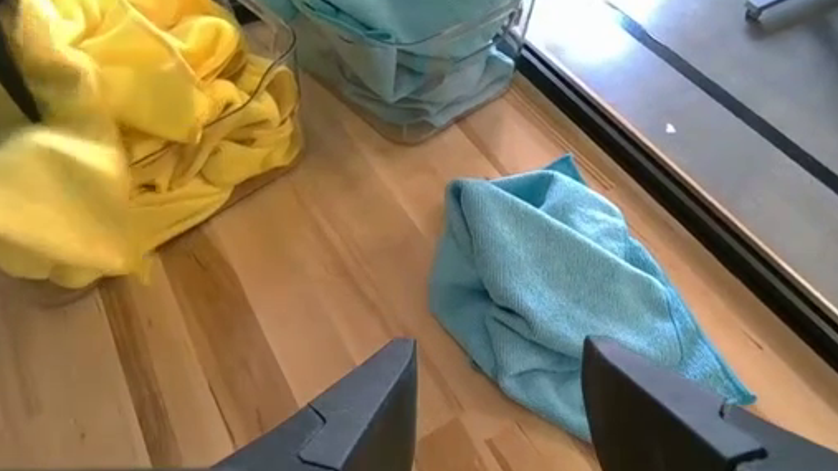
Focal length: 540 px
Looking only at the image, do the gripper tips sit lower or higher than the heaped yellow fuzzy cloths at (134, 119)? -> Lower
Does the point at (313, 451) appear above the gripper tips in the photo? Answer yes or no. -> No
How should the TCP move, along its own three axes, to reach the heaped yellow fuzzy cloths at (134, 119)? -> Left 21.1 centimetres, up 2.5 centimetres, forward 24.4 centimetres
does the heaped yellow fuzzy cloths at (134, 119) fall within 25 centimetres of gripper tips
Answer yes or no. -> No
